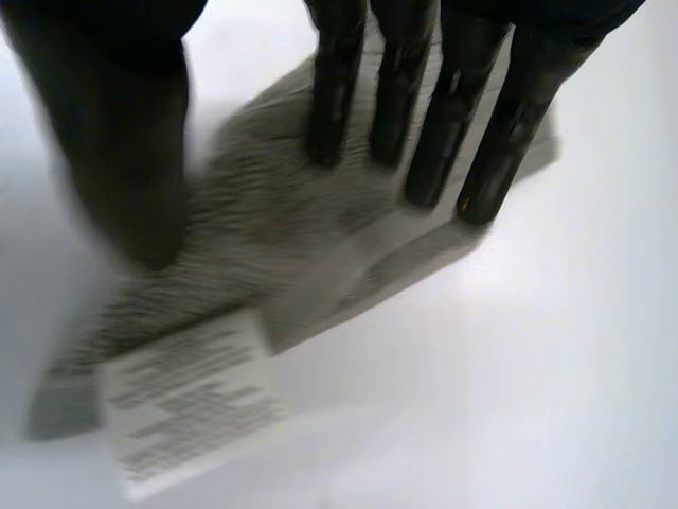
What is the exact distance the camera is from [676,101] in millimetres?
538

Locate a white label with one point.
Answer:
[192,398]

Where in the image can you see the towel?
(266, 244)

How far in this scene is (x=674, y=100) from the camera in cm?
53.7
